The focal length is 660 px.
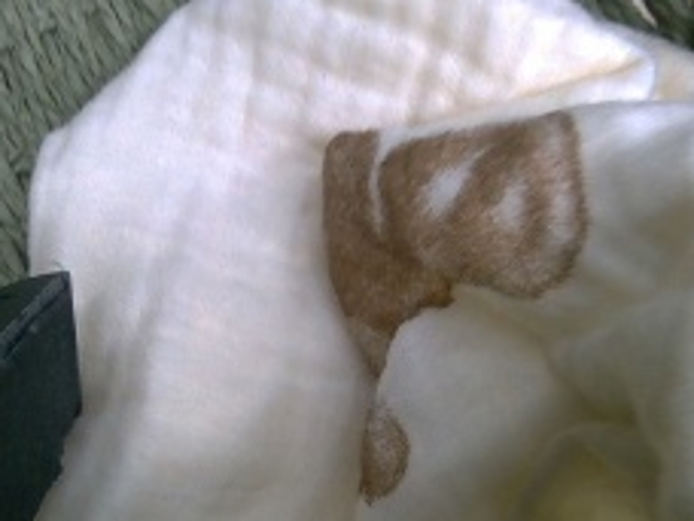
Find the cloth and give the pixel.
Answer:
(424, 361)

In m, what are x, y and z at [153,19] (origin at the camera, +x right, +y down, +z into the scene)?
(-0.043, -0.054, 0.144)

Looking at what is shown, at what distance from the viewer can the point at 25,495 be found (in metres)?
0.077

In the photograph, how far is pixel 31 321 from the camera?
8.0 centimetres

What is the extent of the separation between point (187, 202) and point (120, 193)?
1.2 centimetres

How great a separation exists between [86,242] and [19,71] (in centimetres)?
5.6

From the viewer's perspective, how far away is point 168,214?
109mm

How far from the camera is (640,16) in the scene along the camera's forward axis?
0.524 ft

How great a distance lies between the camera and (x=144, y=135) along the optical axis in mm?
110

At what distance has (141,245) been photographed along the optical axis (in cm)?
10.9

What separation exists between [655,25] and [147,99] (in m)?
0.118

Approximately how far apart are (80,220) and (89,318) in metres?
0.017

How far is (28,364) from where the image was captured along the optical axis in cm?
7.8

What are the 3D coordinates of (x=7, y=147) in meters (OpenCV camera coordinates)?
(-0.073, -0.024, 0.135)

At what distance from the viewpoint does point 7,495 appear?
0.073m
